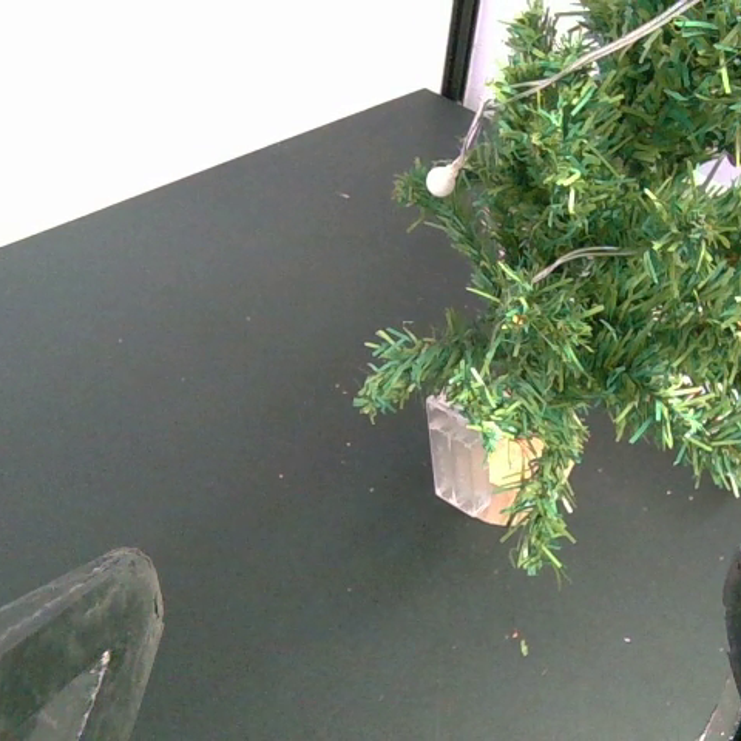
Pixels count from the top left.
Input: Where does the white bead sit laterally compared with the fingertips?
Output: left by 4mm
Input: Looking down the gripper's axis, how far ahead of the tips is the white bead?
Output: ~258mm
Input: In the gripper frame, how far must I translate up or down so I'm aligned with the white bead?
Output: up by 27mm
